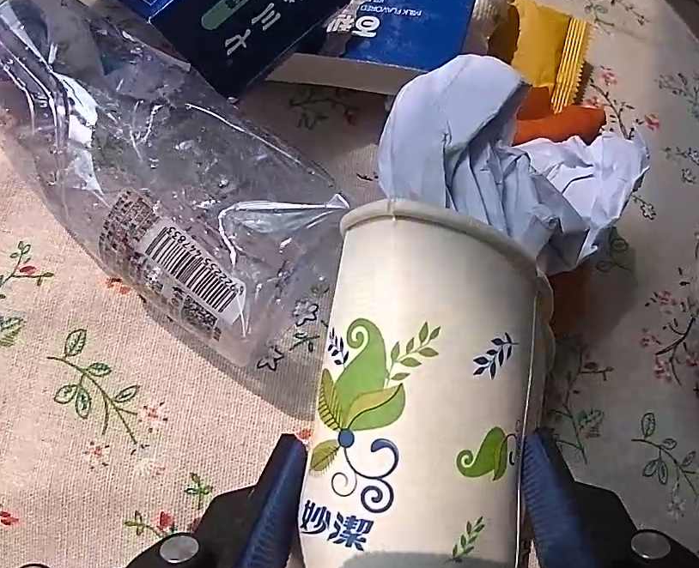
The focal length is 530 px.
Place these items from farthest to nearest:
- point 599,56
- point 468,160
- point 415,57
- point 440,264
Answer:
point 599,56 > point 415,57 > point 468,160 > point 440,264

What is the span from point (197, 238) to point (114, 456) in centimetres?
7.1

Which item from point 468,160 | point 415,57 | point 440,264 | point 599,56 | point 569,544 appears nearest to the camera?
point 569,544

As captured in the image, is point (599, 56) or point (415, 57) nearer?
point (415, 57)

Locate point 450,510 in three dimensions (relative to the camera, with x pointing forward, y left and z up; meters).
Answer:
(0.090, -0.018, -0.042)

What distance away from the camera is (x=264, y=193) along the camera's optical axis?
13.1 centimetres

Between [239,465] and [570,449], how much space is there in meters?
0.11

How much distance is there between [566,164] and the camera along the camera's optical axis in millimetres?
150

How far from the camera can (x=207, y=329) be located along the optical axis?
0.411ft

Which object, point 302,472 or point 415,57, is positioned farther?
point 415,57

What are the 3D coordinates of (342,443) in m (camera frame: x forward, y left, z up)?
(0.097, 0.002, -0.030)

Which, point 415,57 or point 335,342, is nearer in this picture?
point 335,342

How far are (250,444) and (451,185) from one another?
92 millimetres

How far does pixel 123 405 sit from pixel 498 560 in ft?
0.38

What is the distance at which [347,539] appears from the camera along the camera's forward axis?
0.09 meters

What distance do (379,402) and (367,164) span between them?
11.8 cm

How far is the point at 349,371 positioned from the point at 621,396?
12.5 cm

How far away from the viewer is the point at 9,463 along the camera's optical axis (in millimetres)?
132

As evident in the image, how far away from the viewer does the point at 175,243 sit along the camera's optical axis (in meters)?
0.12

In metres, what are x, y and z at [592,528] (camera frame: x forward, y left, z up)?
(0.075, -0.040, -0.041)

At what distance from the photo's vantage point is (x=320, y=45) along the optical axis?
17.2 cm

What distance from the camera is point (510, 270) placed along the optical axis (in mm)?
104

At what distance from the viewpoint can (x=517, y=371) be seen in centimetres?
10.2
